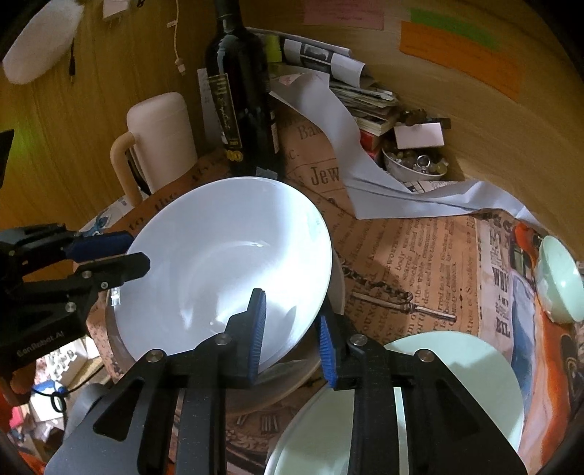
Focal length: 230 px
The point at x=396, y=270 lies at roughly 197 millimeters from the camera.
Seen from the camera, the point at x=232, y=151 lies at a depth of 258 millimeters.
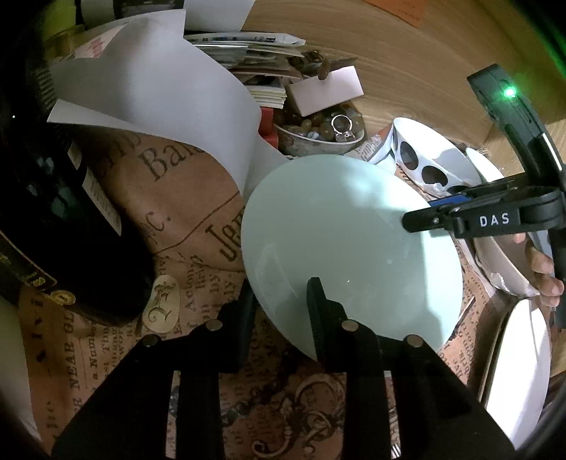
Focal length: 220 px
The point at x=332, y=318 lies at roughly 83 millimeters from the camera.
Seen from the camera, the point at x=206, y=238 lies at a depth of 118 millimeters.
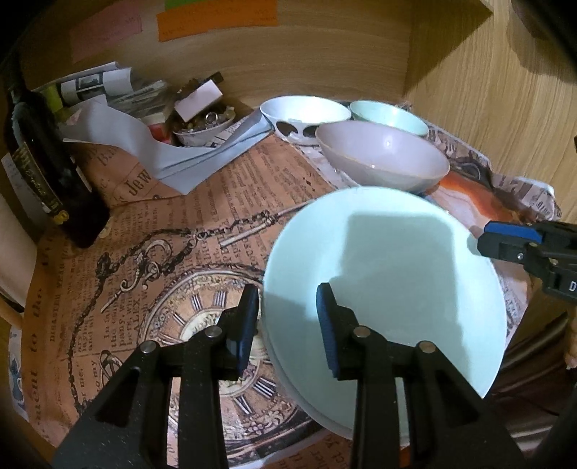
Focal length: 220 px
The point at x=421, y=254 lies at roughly 152 millimeters from the camera.
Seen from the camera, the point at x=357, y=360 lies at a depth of 66 millimeters.
